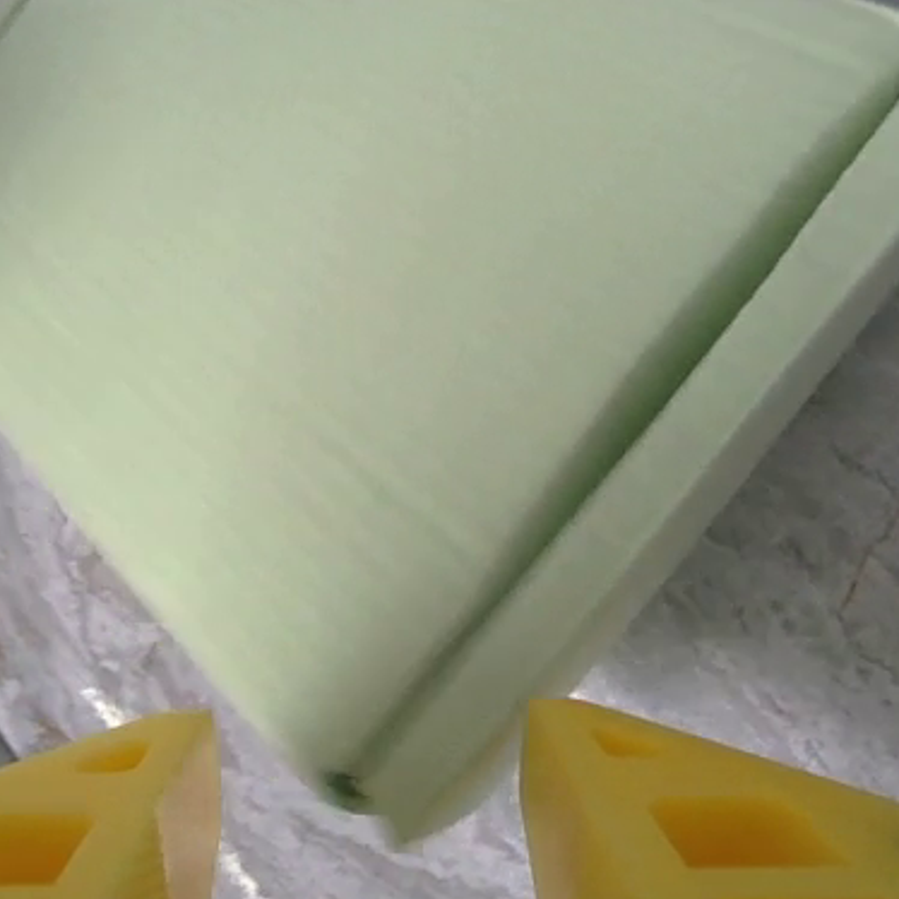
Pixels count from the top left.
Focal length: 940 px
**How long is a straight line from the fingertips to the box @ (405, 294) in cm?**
Close to 5.2 centimeters.

